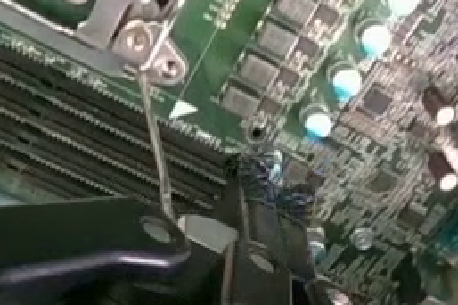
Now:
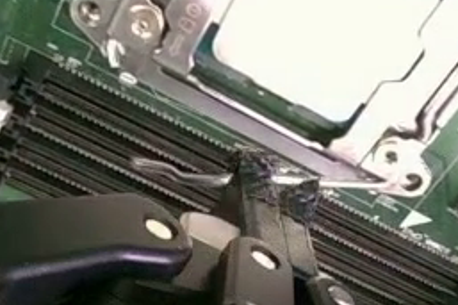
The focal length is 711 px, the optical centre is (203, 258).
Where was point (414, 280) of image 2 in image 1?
[189, 171]
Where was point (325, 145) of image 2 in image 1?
[73, 29]
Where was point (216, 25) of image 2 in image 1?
out of view
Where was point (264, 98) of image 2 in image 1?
out of view
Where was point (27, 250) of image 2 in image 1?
on the gripper
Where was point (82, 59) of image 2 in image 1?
out of view
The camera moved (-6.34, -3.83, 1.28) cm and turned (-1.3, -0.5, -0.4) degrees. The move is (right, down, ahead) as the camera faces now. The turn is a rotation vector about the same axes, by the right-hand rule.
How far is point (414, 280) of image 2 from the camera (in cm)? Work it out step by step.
In image 1: (189, 171)
Lens distortion: small
With the camera's turn undone = (189, 171) rotated by (1.3, 0.5, 0.4) degrees = (196, 155)
Parallax in x = 196 - 414 = -218 px
Pixels from centre = 196 - 203 = -7 px
Depth = (focal length × move right - pixels from centre × move ahead) / parallax = (711 × (-6.34) - (-7) × 1.28) / (-218) = (-4507.74 - (-8.96)) / (-218) = -4498.78 / (-218) = 20.6 cm
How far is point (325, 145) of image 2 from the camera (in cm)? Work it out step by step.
In image 1: (73, 29)
Lens distortion: small
With the camera's turn undone = (73, 29) rotated by (1.3, 0.5, 0.4) degrees = (80, 11)
Parallax in x = 80 - 325 = -245 px
Pixels from centre = 80 - 203 = -123 px
Depth = (focal length × move right - pixels from centre × move ahead) / parallax = (711 × (-6.34) - (-123) × 1.28) / (-245) = (-4507.74 - (-157.44)) / (-245) = -4350.3 / (-245) = 17.8 cm
